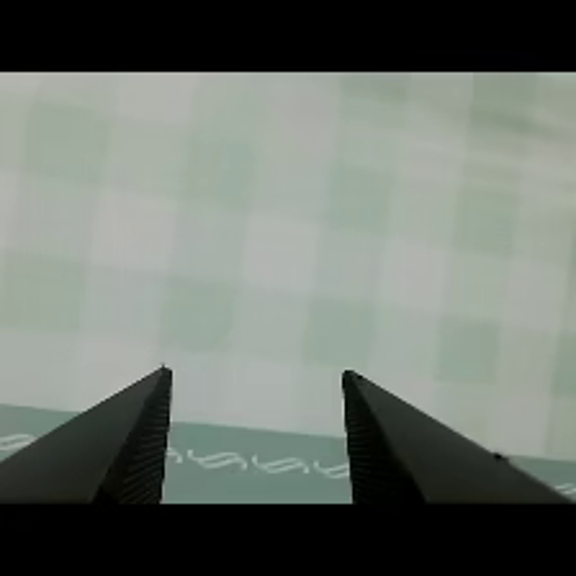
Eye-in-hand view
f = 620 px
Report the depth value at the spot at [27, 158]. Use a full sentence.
Measured from the camera, the spot at [27, 158] is 0.306 m away.
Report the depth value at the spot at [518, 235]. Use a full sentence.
Measured from the camera, the spot at [518, 235] is 0.360 m away.
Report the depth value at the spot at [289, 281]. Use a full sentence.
Measured from the camera, the spot at [289, 281] is 0.332 m away.
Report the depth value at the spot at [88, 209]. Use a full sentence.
Measured from the camera, the spot at [88, 209] is 0.312 m away.
